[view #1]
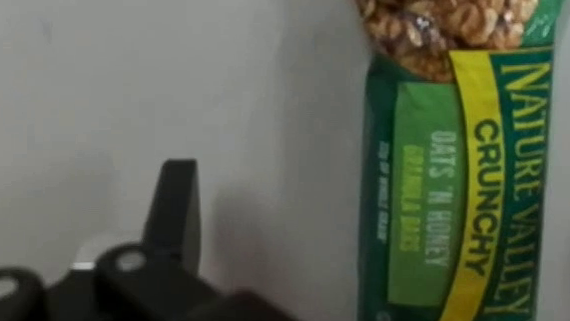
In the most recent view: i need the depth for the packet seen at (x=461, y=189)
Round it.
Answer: Close to 16 cm.
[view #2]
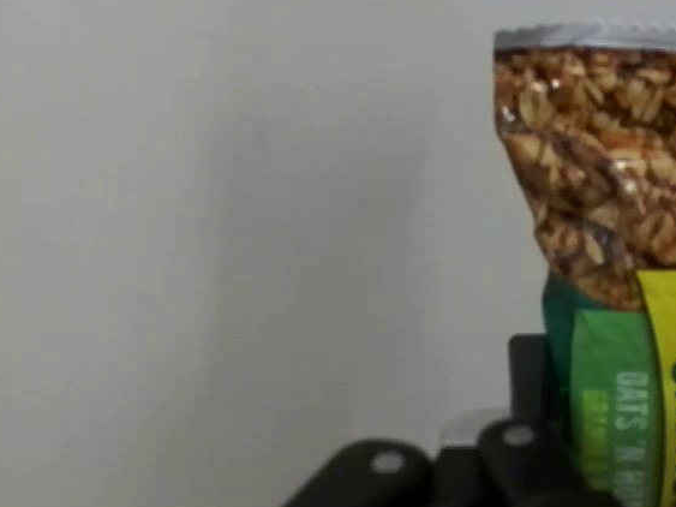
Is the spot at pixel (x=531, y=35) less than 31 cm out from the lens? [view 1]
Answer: yes
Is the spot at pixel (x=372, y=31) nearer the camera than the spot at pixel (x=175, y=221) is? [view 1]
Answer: no
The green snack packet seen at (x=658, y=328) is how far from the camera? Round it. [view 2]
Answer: Its depth is about 13 cm.
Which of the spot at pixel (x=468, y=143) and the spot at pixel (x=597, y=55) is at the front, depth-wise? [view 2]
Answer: The spot at pixel (x=597, y=55) is closest.
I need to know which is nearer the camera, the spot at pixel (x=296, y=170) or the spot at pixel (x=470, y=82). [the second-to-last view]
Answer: The spot at pixel (x=470, y=82) is nearer the lens.
